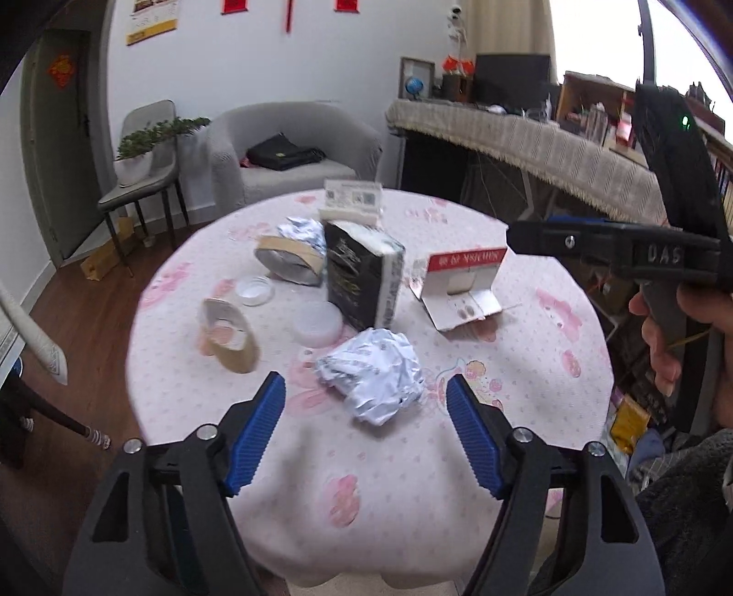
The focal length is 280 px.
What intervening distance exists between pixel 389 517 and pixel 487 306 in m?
0.189

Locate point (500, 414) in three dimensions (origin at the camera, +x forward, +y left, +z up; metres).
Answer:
(0.085, -0.048, -0.039)

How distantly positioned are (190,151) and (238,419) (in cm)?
172.5

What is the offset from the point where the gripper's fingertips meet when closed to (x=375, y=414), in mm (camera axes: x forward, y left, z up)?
(2, -6, -20)

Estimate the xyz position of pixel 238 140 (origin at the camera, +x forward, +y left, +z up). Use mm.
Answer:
(1124, 622, 804)

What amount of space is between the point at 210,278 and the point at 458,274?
0.229 m

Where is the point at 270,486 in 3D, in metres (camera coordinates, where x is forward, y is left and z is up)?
(0.119, 0.049, -0.096)

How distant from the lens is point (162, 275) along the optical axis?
24.7 cm

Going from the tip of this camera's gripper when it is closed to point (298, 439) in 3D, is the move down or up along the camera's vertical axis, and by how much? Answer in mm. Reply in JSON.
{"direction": "down", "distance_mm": 41}

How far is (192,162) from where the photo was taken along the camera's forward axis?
4.101 ft

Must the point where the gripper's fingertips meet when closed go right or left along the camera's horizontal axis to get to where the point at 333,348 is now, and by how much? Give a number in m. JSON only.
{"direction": "left", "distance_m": 0.021}

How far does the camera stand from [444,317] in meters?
0.220

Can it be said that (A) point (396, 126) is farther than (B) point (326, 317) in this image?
Yes

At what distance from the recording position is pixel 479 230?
1.185 ft

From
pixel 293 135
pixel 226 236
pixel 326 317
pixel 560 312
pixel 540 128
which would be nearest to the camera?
pixel 326 317

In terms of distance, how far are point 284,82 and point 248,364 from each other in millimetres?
1640

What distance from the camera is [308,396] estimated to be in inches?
6.47

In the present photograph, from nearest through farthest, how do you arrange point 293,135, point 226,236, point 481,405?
point 481,405, point 226,236, point 293,135

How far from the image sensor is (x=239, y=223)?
0.338m

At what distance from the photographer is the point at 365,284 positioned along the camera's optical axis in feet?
0.560

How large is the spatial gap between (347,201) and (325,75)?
1450 mm

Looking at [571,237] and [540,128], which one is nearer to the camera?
[571,237]

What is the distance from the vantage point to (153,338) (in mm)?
184

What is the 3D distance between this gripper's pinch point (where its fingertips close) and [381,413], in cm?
2.2

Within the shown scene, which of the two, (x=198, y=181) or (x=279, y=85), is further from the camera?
(x=198, y=181)

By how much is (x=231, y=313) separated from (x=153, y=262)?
1.422 metres

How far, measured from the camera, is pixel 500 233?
1.187 feet
